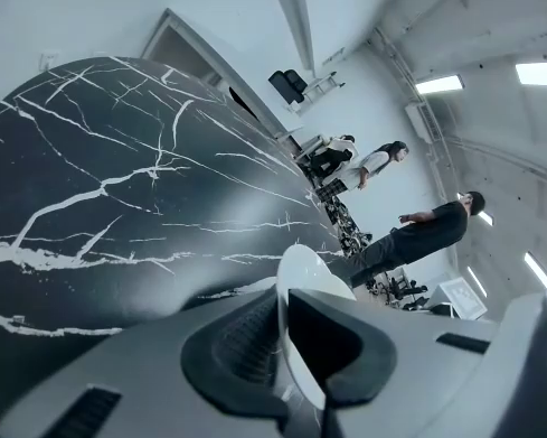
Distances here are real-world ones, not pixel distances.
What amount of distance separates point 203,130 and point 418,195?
566.7cm

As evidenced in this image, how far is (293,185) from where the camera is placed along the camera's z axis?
1.655 ft

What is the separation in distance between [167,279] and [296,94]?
7.963 feet

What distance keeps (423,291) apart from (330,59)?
6.541m

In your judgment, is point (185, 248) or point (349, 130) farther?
point (349, 130)

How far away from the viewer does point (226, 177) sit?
10.93 inches

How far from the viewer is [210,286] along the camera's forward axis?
16.9cm

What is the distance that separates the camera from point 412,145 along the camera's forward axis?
3443 millimetres

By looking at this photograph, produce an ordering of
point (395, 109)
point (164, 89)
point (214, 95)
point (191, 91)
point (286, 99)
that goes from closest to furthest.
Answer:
point (164, 89) < point (191, 91) < point (214, 95) < point (286, 99) < point (395, 109)

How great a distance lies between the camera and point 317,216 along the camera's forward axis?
0.529 metres

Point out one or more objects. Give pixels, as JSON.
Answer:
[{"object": "table", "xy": [93, 195]}, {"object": "plate", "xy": [303, 268]}]

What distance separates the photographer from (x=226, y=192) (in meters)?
0.261

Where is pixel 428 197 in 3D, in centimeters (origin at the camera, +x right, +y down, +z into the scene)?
(456.8, -58.7, 383.2)

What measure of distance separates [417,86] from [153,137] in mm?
4183

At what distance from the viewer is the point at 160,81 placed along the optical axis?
24.7cm

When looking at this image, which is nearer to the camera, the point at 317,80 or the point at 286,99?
the point at 286,99

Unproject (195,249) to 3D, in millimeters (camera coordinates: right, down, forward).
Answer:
(-86, 34, 177)

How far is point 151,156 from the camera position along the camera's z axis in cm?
18.1
